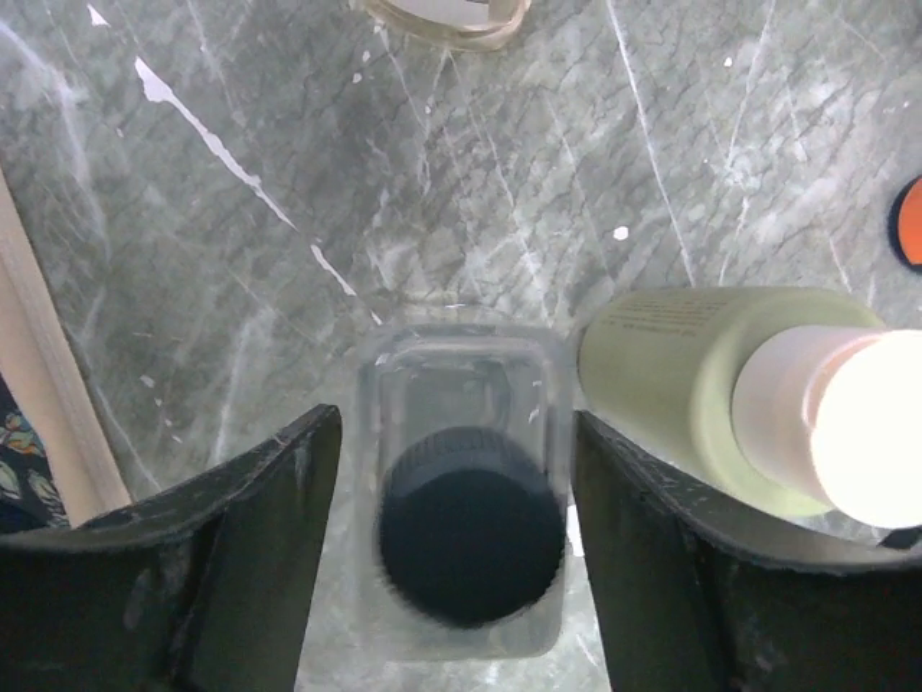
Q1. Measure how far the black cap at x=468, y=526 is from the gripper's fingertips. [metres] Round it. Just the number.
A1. 0.05

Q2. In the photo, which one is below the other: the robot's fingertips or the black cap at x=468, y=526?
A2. the black cap at x=468, y=526

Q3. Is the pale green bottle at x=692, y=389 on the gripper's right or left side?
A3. right

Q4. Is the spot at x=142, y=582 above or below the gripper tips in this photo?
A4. below

